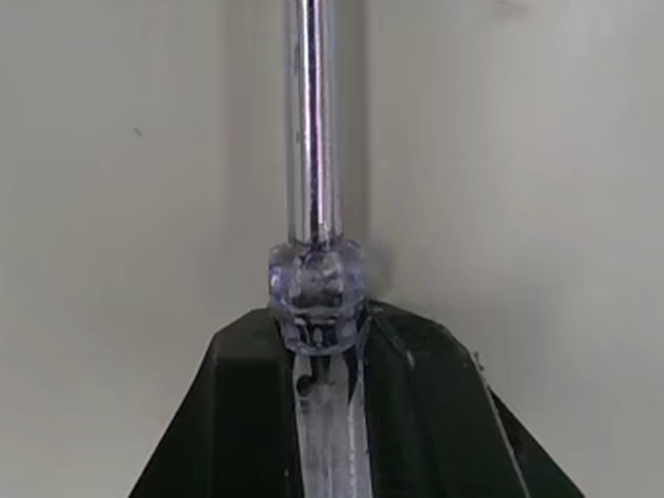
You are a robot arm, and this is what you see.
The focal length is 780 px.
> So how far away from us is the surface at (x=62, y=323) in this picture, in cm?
Estimated at 10.4 centimeters.
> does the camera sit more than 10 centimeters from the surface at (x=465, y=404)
No.
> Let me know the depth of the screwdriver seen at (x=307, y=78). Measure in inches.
The camera is 3.5 inches from the screwdriver seen at (x=307, y=78).
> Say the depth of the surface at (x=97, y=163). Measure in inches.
Maybe 3.8 inches.
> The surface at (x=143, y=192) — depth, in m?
Its depth is about 0.098 meters.
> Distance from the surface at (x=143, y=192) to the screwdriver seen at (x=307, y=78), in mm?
~26 millimeters
